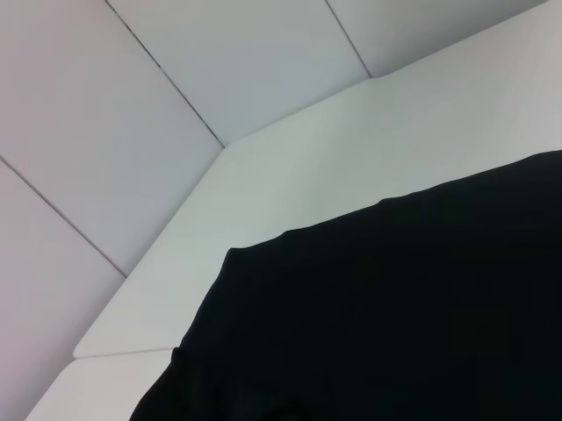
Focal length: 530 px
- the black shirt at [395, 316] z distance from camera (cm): 47.6
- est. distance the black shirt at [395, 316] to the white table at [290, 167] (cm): 47.8
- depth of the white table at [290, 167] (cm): 91.3
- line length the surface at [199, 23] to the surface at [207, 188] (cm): 32.3
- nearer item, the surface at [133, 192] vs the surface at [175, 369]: surface at [175, 369]
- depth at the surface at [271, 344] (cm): 55.8
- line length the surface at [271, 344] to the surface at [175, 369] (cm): 14.9
